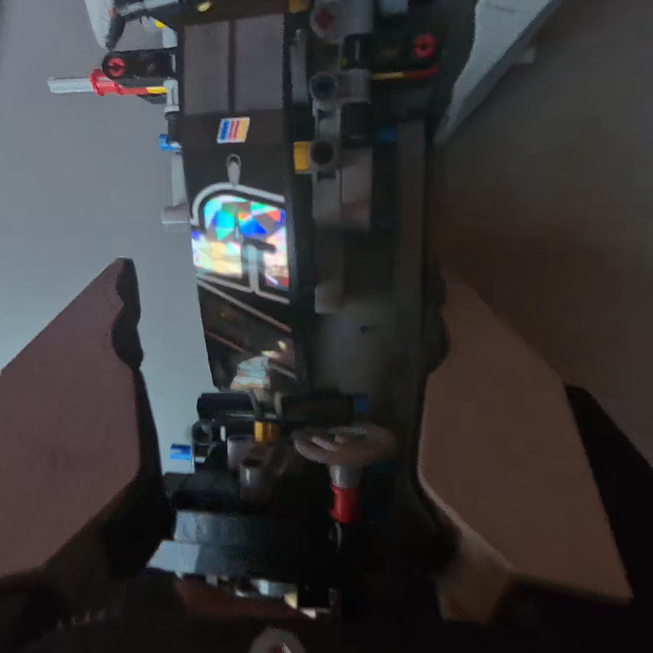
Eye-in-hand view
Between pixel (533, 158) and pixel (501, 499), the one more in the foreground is pixel (501, 499).
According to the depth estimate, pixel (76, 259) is 16.6 cm from the camera.
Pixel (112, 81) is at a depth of 13.2 cm.
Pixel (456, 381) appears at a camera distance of 9.2 cm.
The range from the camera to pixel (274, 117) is 10.5 cm.
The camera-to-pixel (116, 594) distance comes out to 6.9 cm.
